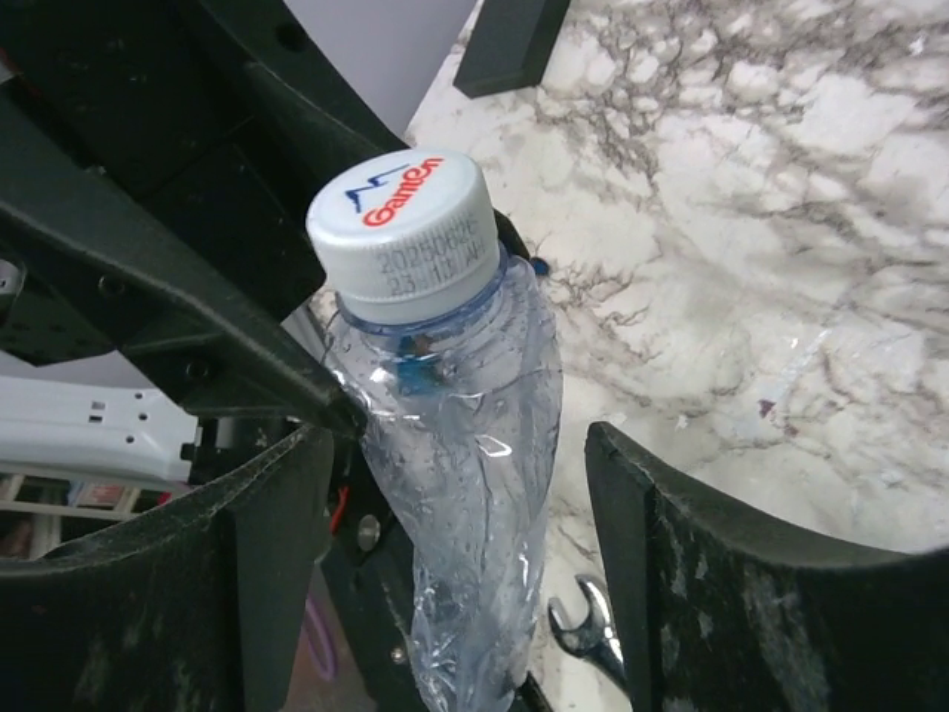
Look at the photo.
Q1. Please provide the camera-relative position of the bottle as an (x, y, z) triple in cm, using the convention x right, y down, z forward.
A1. [-0.6, -0.4, 10.0]

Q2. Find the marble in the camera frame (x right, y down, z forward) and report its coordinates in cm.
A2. [14.8, -11.5, 35.0]

